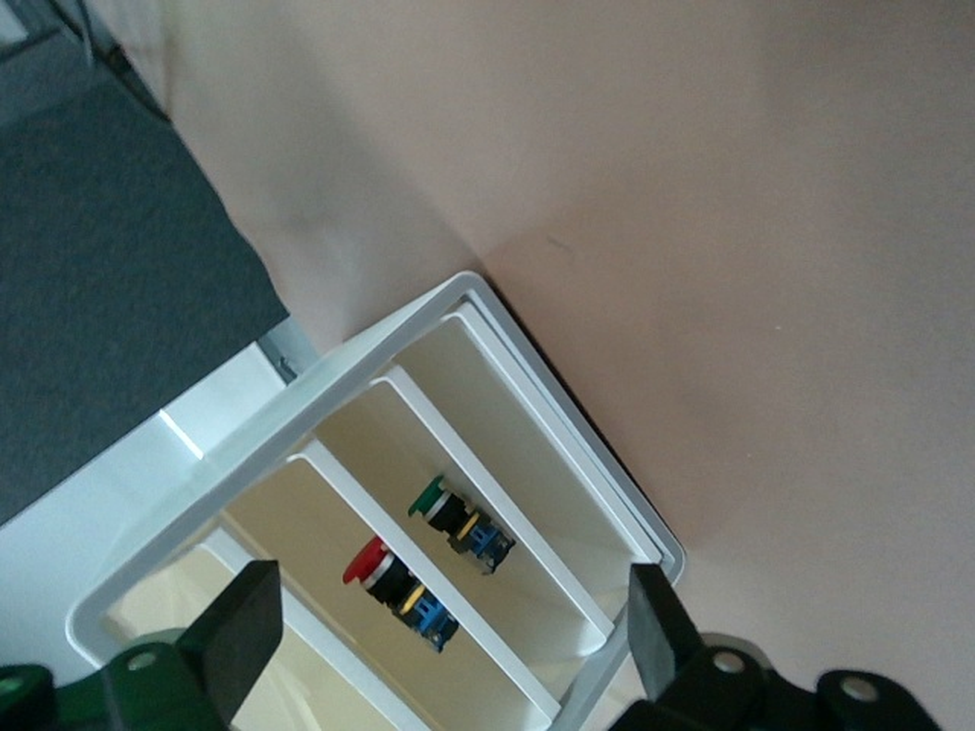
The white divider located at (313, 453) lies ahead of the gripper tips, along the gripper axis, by 165 millimeters.
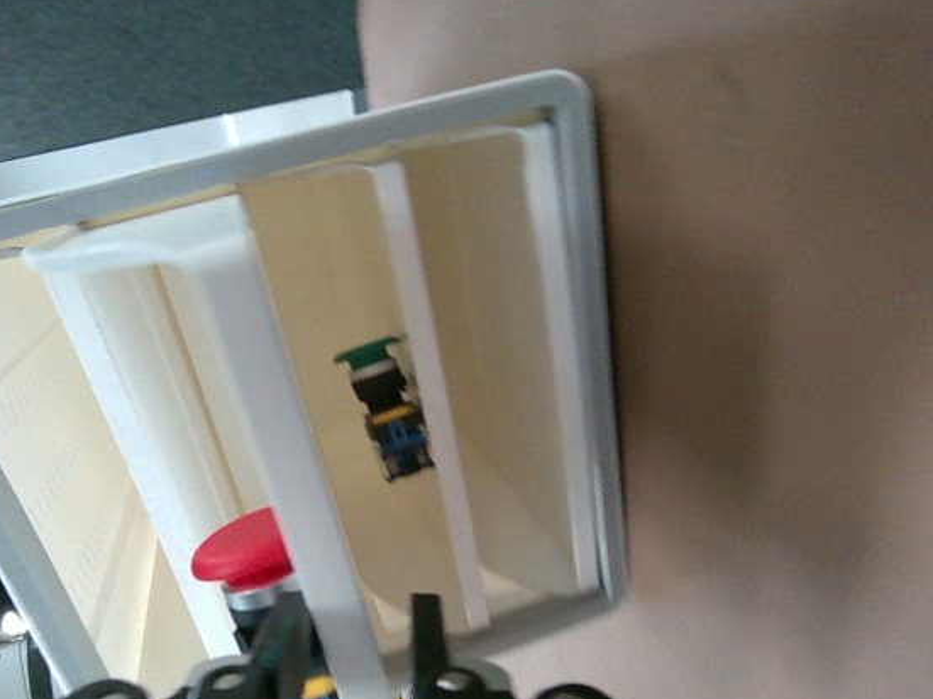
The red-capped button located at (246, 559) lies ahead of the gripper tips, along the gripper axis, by 9 millimeters.
